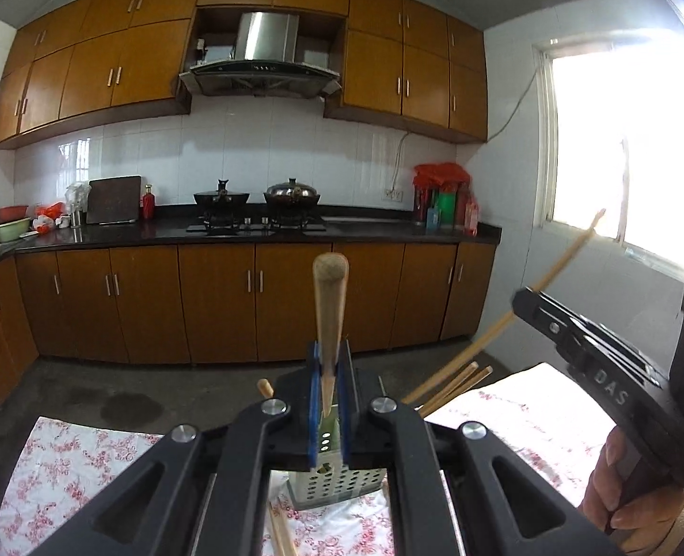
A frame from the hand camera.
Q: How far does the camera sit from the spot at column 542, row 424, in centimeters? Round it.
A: 45 cm.
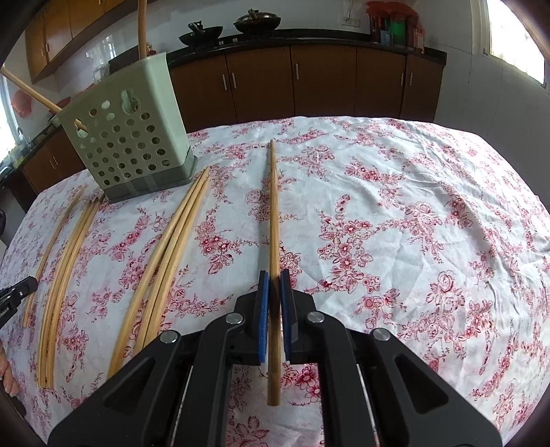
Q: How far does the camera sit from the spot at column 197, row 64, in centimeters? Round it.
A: 93 cm.
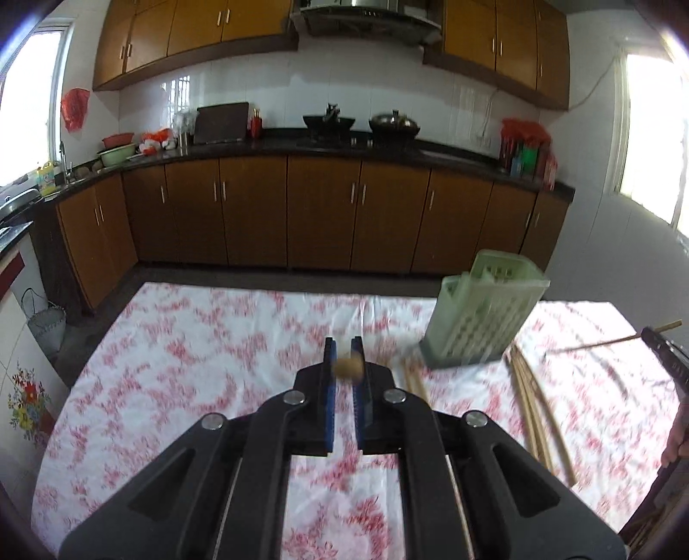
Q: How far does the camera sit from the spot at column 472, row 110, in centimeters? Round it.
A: 152 cm.
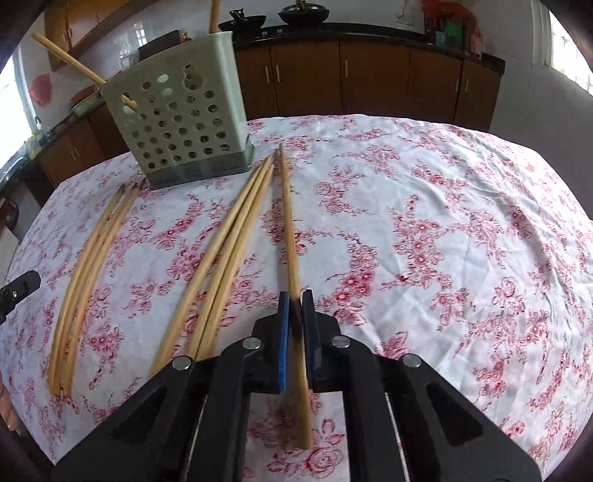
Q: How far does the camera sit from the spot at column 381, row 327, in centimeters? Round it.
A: 12 cm.
